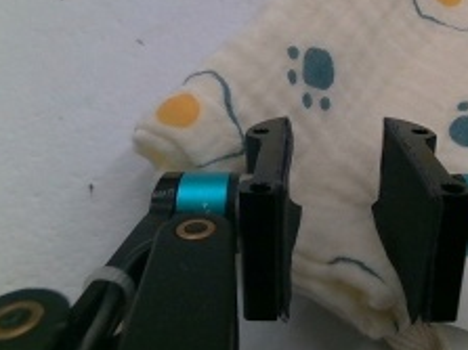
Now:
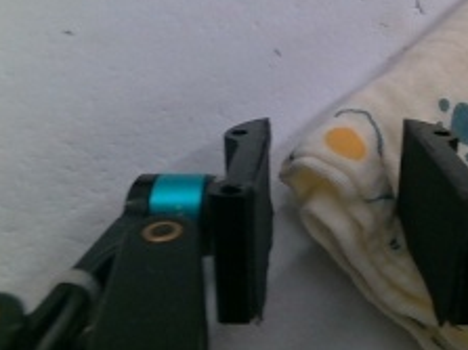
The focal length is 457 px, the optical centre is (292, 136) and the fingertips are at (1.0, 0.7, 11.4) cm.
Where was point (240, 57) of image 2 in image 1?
[104, 54]
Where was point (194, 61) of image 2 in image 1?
[60, 67]
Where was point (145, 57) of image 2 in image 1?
[15, 73]
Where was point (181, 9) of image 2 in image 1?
[46, 24]
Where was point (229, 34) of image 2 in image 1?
[93, 36]
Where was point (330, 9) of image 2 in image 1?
out of view
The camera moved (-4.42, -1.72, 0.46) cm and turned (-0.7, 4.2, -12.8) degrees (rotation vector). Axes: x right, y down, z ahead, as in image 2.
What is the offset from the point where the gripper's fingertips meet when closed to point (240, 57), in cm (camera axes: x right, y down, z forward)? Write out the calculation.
Match in image 1: (104, 54)
Lens distortion: small
With the camera's turn undone = (104, 54) rotated by (0.7, -4.2, 12.8) degrees = (88, 1)
Disparity in x = 88 − 240 = -152 px
Pixels from centre = 88 − 292 = -204 px
Depth = (focal length × move right − pixels from centre × move ahead) ÷ disparity = (457 × (-4.42) − (-204) × 0.46) ÷ (-152) = (-2019.94 − (-93.84)) ÷ (-152) = -1926.1 ÷ (-152) = 12.7 cm
Right of the camera = (x − centre x) × depth ÷ focal length = (240 − 292) × 12.7 ÷ 457 = -1.4 cm
Down from the camera = (y − centre y) × depth ÷ focal length = (57 − 136) × 12.7 ÷ 457 = -2.2 cm
From the fingertips = (right, down, depth) − fingertips = (-1.4, -2.2, 12.7) − (1.0, 0.7, 11.4) = (-2.4, -2.9, 1.3) cm
Between the fingers? no
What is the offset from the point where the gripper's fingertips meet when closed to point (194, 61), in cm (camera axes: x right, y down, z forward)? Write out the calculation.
Match in image 1: (60, 67)
Lens distortion: small
With the camera's turn undone = (60, 67) rotated by (0.7, -4.2, 12.8) degrees = (39, 3)
Disparity in x = 39 − 194 = -155 px
Pixels from centre = 39 − 292 = -253 px
Depth = (focal length × move right − pixels from centre × move ahead) ÷ disparity = (457 × (-4.42) − (-253) × 0.46) ÷ (-155) = (-2019.94 − (-116.38)) ÷ (-155) = -1903.56 ÷ (-155) = 12.3 cm
Right of the camera = (x − centre x) × depth ÷ focal length = (194 − 292) × 12.3 ÷ 457 = -2.6 cm
Down from the camera = (y − centre y) × depth ÷ focal length = (61 − 136) × 12.3 ÷ 457 = -2.0 cm
From the fingertips = (right, down, depth) − fingertips = (-2.6, -2.0, 12.3) − (1.0, 0.7, 11.4) = (-3.6, -2.7, 0.9) cm
Between the fingers? no
